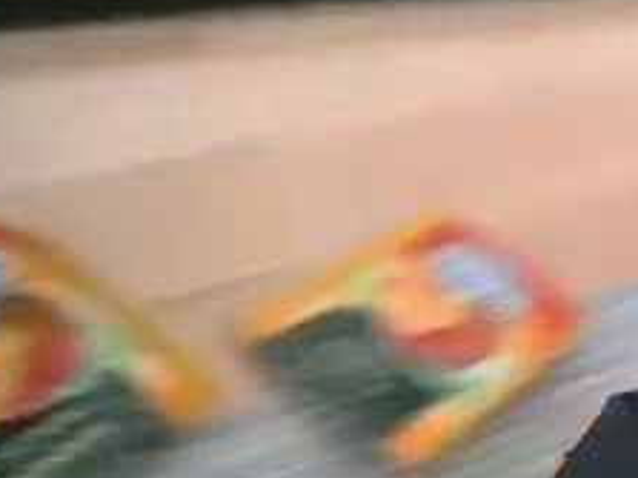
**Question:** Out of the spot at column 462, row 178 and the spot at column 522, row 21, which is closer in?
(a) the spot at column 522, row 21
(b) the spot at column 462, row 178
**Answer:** b

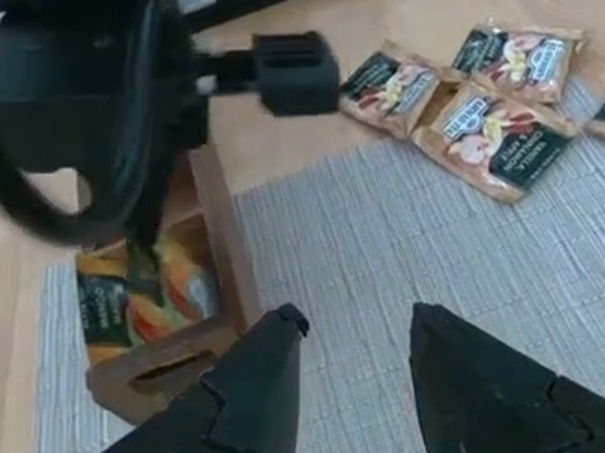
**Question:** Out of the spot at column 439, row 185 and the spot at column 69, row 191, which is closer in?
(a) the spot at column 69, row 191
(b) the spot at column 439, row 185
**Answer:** b

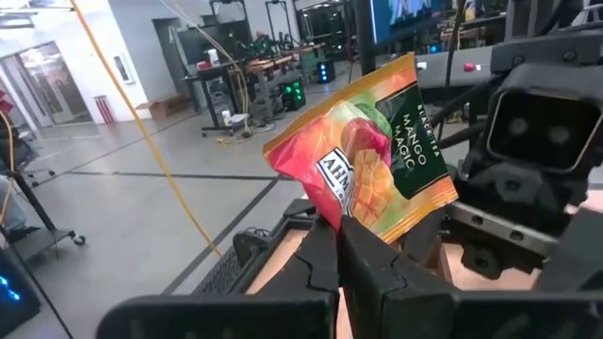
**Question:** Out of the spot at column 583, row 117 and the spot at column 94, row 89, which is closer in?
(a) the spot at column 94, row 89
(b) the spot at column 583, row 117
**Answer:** b

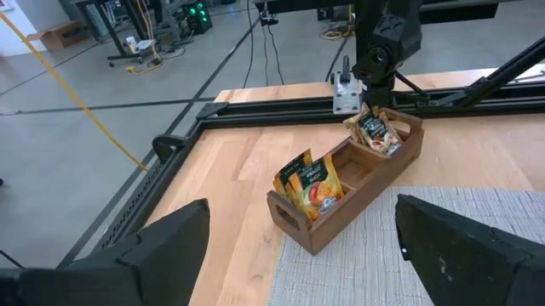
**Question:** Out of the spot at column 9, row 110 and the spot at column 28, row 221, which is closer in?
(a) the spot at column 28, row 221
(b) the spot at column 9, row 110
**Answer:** a

